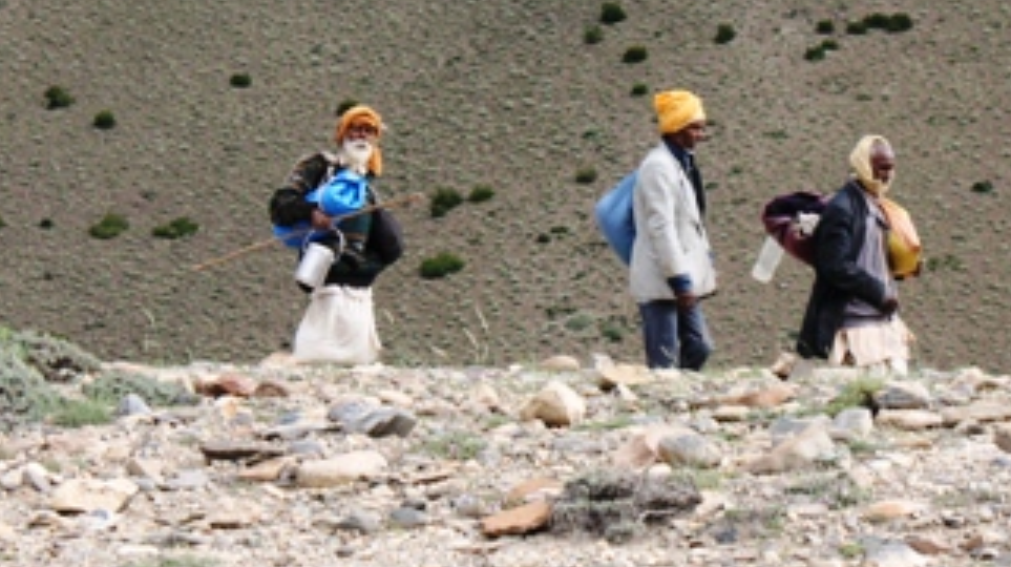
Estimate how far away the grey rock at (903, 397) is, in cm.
956.2
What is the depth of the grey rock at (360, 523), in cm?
793.8
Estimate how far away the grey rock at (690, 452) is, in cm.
867.2
